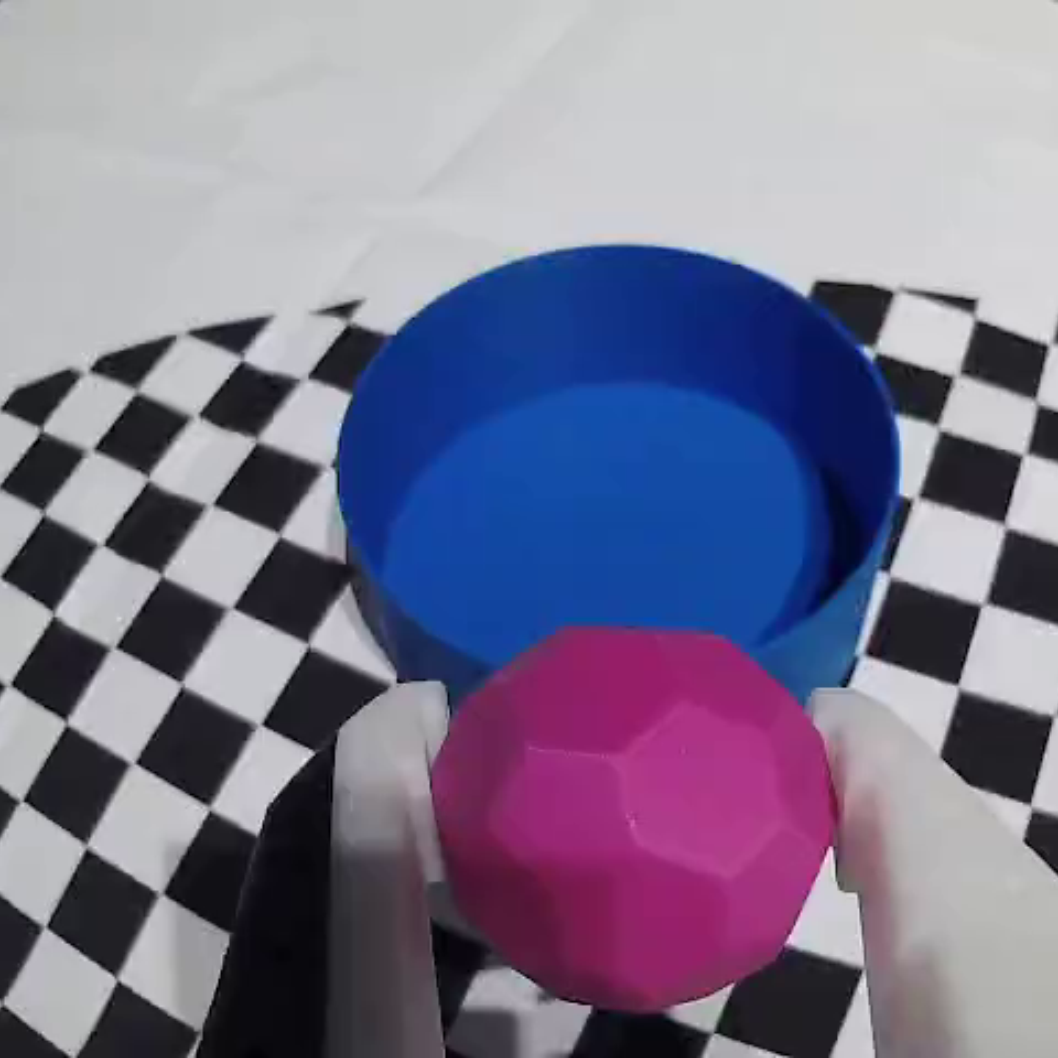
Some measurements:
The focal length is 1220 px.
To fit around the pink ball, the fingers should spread 3 cm.
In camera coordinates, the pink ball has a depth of 10 cm.
